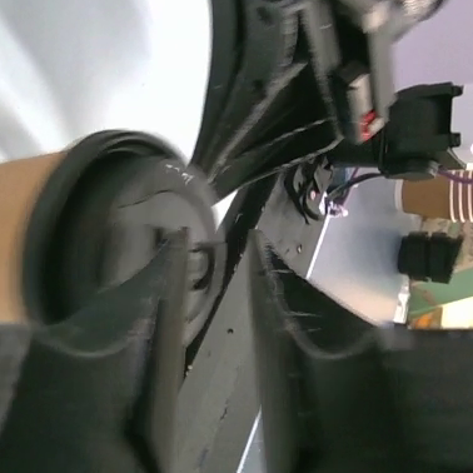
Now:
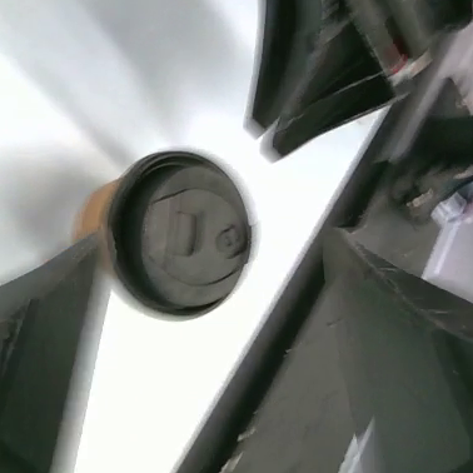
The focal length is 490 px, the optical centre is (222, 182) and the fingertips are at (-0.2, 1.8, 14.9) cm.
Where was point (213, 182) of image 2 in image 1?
[185, 181]
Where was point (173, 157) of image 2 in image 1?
[131, 138]
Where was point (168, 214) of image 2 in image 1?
[133, 225]
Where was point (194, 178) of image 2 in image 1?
[165, 174]
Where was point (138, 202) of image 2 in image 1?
[88, 197]
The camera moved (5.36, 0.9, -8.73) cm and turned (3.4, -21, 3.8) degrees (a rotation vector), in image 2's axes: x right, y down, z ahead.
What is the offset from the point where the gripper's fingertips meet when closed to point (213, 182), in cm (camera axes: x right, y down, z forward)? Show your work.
Match in image 1: (185, 181)
Lens distortion: small
Corrected for the turn = (185, 181) rotated by (-3.4, 21, -3.8) degrees = (370, 207)
Disparity in x = 370 - 213 = 157 px
Pixels from centre = 370 - 222 = 148 px
Depth = (focal length * move right - pixels from centre * move ahead) / disparity = (490 * 5.36 - 148 * (-8.73)) / 157 = (2626.4 - (-1292.04)) / 157 = 3918.44 / 157 = 25.0 cm
Right of the camera = (x - centre x) * depth / focal length = (213 - 222) * 25.0 / 490 = -0.5 cm
Down from the camera = (y - centre y) * depth / focal length = (182 - 182) * 25.0 / 490 = 0.0 cm
Offset = (right, down, depth) - fingertips = (-0.5, 0.0, 25.0) - (-0.2, 1.8, 14.9) = (-0.3, -1.8, 10.1) cm
Would the fingertips close on that exact spot? no
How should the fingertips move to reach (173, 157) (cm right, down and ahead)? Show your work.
Match in image 1: (131, 138)
Lens distortion: small
Corrected for the turn = (131, 138) rotated by (-3.4, 21, -3.8) degrees = (311, 168)
Disparity in x = 311 - 173 = 138 px
Pixels from centre = 311 - 222 = 89 px
Depth = (focal length * move right - pixels from centre * move ahead) / disparity = (490 * 5.36 - 89 * (-8.73)) / 138 = (2626.4 - (-776.97)) / 138 = 3403.37 / 138 = 24.7 cm
Right of the camera = (x - centre x) * depth / focal length = (173 - 222) * 24.7 / 490 = -2.5 cm
Down from the camera = (y - centre y) * depth / focal length = (157 - 182) * 24.7 / 490 = -1.3 cm
Offset = (right, down, depth) - fingertips = (-2.5, -1.3, 24.7) - (-0.2, 1.8, 14.9) = (-2.3, -3.1, 9.8) cm
Would the fingertips close on that exact spot? no
